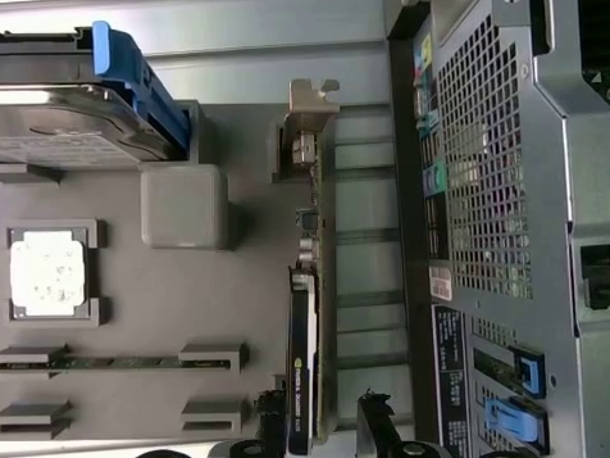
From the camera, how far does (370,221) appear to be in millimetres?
323

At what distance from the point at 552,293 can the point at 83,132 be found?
190 millimetres

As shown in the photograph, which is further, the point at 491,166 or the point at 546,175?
the point at 491,166

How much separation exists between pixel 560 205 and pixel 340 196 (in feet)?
0.57

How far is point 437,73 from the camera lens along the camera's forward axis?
271 mm

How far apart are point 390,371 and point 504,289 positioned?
0.14m

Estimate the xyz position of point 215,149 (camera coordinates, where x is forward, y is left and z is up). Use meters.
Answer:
(0.315, 0.055, 0.049)

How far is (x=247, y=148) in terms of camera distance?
31.6 cm

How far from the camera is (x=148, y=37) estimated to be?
324mm

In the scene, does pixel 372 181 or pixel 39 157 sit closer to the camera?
pixel 39 157

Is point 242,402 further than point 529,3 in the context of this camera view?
Yes

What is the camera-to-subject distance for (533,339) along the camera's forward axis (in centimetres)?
18.1

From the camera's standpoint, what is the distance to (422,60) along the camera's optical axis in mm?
293

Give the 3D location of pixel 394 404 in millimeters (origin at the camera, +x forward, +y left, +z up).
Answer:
(319, -57, -113)

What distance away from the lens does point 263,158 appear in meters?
0.32

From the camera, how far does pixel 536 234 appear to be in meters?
0.17

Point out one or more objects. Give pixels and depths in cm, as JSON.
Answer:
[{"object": "gpu", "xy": [304, 334], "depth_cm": 23.8}]

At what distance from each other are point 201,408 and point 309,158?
6.45 inches
